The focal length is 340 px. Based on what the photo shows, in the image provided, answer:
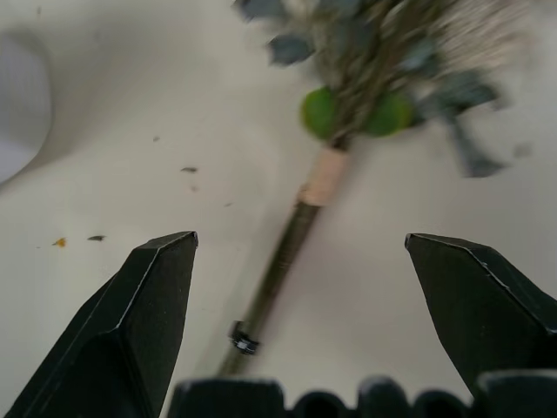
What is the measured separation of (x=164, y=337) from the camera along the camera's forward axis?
0.244 feet

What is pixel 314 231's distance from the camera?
0.159 m

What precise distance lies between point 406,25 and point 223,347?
15.8 centimetres

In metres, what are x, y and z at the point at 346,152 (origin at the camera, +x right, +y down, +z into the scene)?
(0.030, -0.024, 0.148)

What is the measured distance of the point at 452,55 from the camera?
145mm

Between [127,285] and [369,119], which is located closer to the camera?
[127,285]

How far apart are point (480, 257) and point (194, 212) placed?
12.2 centimetres

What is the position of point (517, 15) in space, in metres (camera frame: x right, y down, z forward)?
(0.104, -0.083, 0.148)

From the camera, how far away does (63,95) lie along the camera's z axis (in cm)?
17.1

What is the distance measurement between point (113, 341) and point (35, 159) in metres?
0.148

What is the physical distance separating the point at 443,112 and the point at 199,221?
0.121 metres

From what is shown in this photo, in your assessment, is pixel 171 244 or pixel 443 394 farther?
pixel 171 244

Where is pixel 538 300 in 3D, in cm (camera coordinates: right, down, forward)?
(4.9, 1.7, 6.3)

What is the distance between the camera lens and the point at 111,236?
0.531ft

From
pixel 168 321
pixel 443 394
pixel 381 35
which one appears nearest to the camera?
pixel 443 394

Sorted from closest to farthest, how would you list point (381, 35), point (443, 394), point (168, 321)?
point (443, 394)
point (168, 321)
point (381, 35)

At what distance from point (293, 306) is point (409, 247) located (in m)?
0.065

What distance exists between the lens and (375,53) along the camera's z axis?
0.477 feet

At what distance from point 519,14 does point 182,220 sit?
0.574 ft

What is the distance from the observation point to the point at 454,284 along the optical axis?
0.265 ft

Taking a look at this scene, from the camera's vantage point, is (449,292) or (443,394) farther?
(449,292)

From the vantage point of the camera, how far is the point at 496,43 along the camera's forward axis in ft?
0.479

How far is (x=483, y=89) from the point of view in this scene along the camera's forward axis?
14.5 centimetres
